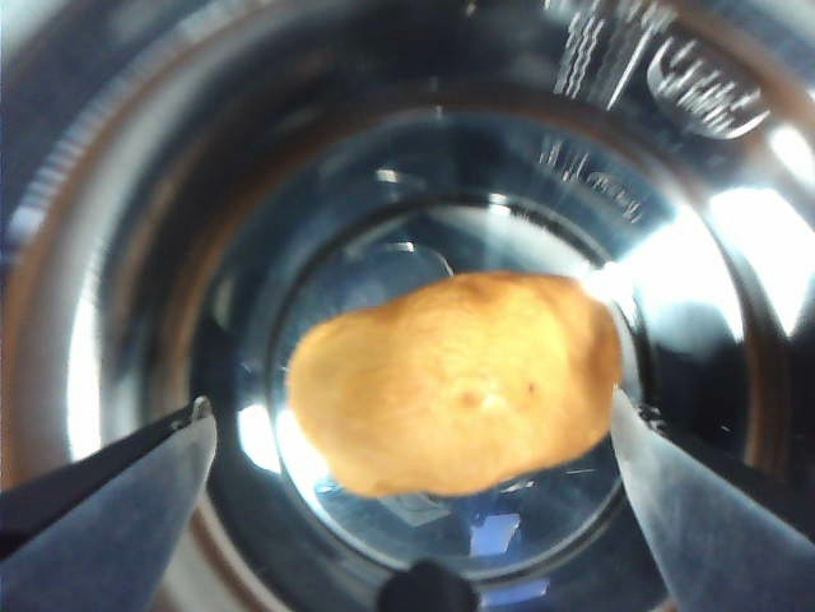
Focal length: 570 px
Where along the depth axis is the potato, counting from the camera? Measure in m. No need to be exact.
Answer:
approx. 0.14 meters
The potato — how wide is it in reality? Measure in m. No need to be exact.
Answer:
approx. 0.06 meters
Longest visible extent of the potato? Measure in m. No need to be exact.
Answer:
approx. 0.09 meters
